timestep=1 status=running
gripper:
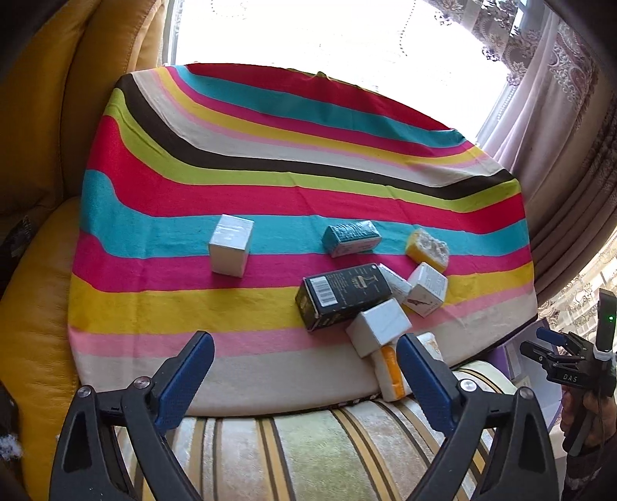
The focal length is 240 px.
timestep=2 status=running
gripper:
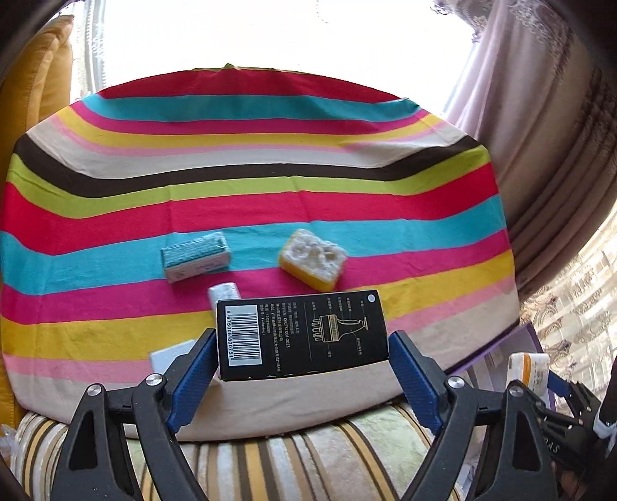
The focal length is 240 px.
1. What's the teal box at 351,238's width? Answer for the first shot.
A grasp on the teal box at 351,238 requires a jaw opening of about 3.7 centimeters.
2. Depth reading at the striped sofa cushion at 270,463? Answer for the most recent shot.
The depth of the striped sofa cushion at 270,463 is 13.4 centimeters.
